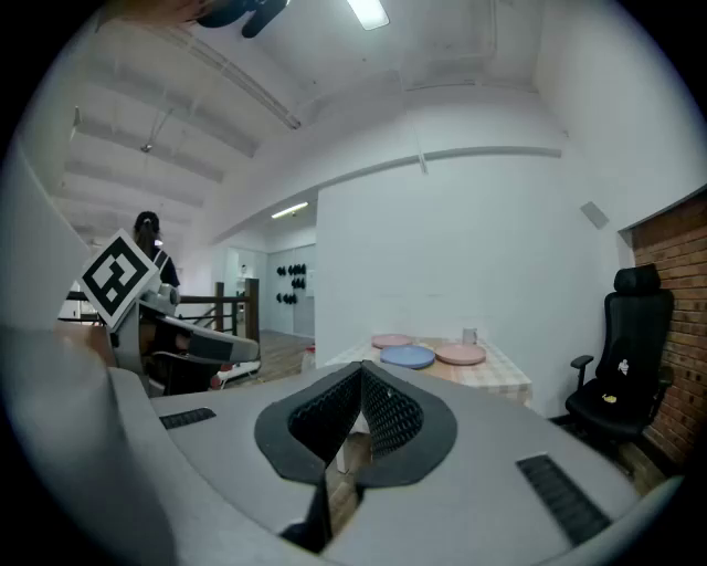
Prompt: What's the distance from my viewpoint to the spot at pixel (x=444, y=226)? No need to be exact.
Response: 3 ft

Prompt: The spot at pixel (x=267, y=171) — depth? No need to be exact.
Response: 7 ft

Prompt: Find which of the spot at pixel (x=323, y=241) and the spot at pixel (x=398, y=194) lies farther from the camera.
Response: The spot at pixel (x=323, y=241)

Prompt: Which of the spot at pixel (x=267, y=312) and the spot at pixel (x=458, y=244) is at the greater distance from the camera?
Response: The spot at pixel (x=267, y=312)

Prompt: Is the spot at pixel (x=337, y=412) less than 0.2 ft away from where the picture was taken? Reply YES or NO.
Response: NO

